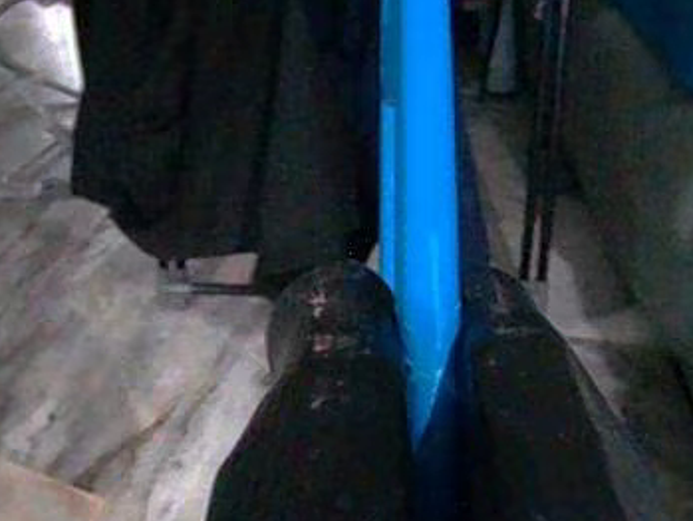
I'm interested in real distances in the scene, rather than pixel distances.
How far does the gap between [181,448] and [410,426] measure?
3.204 ft

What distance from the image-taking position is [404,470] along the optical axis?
0.205 ft

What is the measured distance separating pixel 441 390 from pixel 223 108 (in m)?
0.543

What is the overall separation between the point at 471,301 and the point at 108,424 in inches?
39.93

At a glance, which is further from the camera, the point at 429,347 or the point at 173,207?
the point at 173,207

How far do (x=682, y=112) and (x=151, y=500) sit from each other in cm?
75.9

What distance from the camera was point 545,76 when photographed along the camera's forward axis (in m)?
1.113

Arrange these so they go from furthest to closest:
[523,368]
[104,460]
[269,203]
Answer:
[104,460]
[269,203]
[523,368]

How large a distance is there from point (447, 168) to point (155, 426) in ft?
3.259

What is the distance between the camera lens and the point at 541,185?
112.1 centimetres

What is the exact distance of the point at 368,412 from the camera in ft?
0.213

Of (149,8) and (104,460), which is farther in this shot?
(104,460)

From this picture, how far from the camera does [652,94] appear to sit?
98.2 cm

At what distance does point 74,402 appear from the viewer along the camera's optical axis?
104.7cm

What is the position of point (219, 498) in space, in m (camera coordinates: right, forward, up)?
(-0.010, 0.062, -0.018)

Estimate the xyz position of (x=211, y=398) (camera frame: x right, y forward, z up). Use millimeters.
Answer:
(-178, 1057, -183)

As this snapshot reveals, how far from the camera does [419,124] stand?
0.293 feet

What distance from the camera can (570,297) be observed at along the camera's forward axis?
3.896ft

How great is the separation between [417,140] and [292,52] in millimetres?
476

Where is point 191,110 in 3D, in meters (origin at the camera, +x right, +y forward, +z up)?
(-0.117, 0.613, 0.113)

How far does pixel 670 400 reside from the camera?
102.9 centimetres

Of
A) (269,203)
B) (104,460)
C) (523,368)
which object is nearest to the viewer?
(523,368)

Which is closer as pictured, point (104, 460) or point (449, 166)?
point (449, 166)
